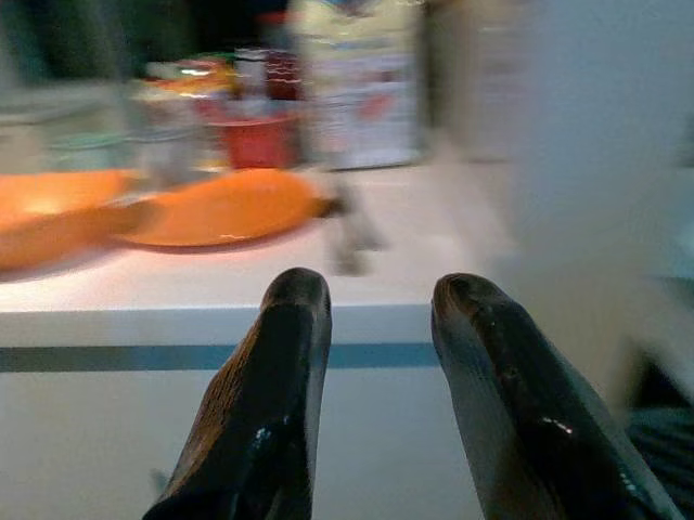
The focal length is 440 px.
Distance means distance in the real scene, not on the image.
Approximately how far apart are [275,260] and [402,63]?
1.082 ft

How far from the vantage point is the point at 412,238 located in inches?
15.14

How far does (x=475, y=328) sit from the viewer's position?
7.4 cm

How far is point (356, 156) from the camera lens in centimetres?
60.3

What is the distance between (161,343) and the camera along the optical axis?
332mm

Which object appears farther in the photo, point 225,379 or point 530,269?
point 530,269

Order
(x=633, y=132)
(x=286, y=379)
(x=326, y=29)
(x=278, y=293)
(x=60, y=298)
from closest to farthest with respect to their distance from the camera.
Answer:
(x=286, y=379), (x=278, y=293), (x=633, y=132), (x=60, y=298), (x=326, y=29)

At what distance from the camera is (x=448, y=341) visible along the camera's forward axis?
9.1 centimetres

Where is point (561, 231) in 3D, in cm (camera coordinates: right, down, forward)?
(12.5, -1.3, 25.6)

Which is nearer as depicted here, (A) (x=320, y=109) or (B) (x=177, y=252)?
(B) (x=177, y=252)

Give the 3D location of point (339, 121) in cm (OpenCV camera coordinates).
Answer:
(-1.1, -17.7, 58.6)

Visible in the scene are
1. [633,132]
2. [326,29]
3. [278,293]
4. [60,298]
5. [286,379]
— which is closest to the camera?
[286,379]

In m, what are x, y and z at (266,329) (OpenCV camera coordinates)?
(-0.013, 0.012, 0.071)

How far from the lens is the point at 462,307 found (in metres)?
0.082

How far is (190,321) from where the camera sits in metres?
0.319

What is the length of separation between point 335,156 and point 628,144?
42.4 centimetres

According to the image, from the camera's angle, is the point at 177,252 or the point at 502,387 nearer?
the point at 502,387

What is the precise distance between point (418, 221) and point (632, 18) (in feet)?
0.782

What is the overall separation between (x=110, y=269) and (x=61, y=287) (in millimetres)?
38

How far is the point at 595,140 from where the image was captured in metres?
0.230

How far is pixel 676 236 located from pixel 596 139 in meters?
0.079

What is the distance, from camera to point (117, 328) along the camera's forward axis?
1.078 ft

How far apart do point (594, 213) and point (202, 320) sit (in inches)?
10.48
